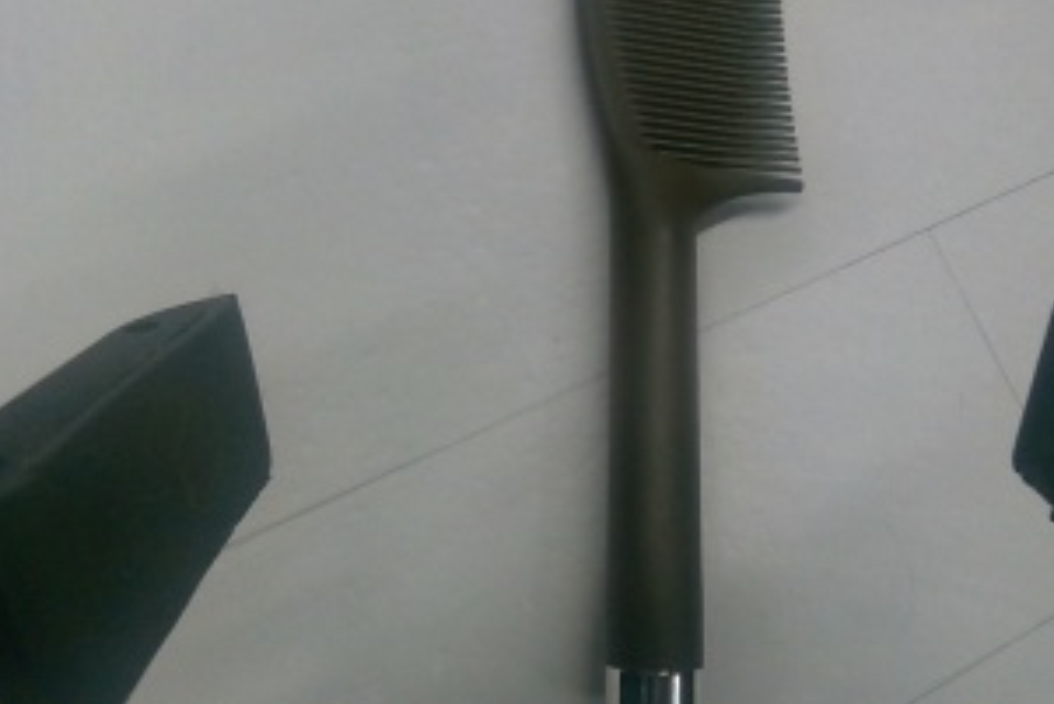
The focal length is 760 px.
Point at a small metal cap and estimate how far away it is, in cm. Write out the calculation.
Position in the image: (649, 695)
Edges: (606, 694), (693, 698)
Apparent size = √((693 − 606)² + (698 − 694)²) = 87 px
True size ≈ 1.7 cm
Depth = focal length × true size / apparent size = 760 × 1.7 / 87 = 14.9 cm
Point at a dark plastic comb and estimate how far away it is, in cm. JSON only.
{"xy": [681, 33], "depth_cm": 17.7}
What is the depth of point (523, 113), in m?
0.17
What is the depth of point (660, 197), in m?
0.17
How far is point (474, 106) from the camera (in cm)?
17.4
